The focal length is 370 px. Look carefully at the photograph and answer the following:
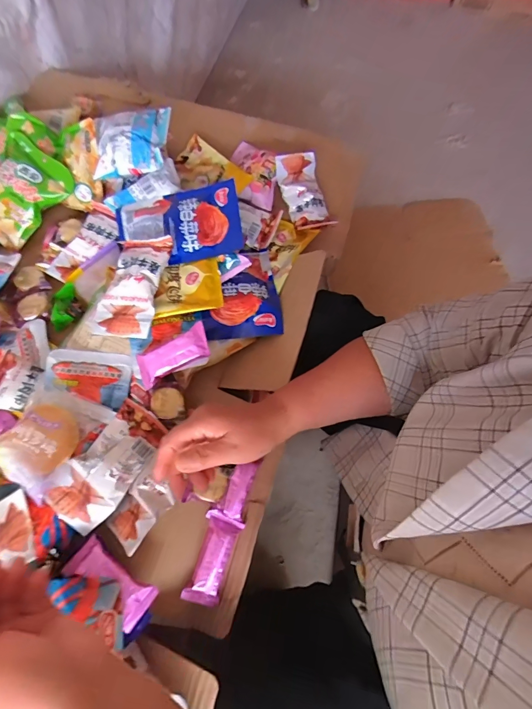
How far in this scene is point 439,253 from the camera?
1265 millimetres

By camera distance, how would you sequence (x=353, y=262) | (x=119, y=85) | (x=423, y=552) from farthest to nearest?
(x=353, y=262) → (x=119, y=85) → (x=423, y=552)

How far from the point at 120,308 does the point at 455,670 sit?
0.450 meters

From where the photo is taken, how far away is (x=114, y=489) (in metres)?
0.411

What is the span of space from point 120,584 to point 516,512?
14.91 inches

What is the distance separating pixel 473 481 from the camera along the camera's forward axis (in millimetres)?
237

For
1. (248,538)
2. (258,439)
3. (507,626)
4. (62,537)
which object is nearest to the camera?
(507,626)

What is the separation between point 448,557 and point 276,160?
1.837 ft

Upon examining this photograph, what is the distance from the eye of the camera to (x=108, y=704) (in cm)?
24.0

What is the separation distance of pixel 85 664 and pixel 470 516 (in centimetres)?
27.8

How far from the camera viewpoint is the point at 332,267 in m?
0.605

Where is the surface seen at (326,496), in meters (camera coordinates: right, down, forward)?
(0.152, 0.361, 0.930)

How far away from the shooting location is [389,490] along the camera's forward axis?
0.332 metres

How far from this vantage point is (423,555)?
28.9 cm

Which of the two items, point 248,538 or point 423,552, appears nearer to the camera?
point 423,552

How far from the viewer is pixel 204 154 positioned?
616mm

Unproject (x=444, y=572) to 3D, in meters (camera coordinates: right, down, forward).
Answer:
(0.133, 0.162, 0.273)

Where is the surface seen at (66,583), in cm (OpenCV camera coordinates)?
(-19.5, 22.5, 36.0)

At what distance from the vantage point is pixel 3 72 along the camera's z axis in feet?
2.008

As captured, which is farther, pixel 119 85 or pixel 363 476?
pixel 119 85

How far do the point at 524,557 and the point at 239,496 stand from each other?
0.309 m

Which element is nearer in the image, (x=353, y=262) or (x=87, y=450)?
(x=87, y=450)

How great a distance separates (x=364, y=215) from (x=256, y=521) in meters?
1.036
